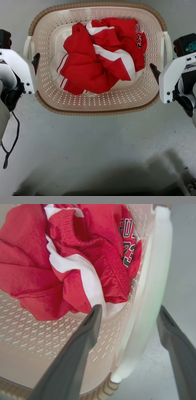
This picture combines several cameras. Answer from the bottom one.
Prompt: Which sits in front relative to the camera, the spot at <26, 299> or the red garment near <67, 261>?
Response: The red garment near <67, 261>.

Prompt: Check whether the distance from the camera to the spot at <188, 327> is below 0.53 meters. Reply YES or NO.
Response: YES.

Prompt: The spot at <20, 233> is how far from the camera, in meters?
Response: Approx. 0.217 meters.

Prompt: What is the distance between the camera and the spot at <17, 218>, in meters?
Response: Approx. 0.218 meters.

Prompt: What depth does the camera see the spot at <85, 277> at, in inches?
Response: Approx. 7.3 inches.

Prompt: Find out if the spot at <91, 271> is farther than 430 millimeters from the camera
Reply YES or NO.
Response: NO.

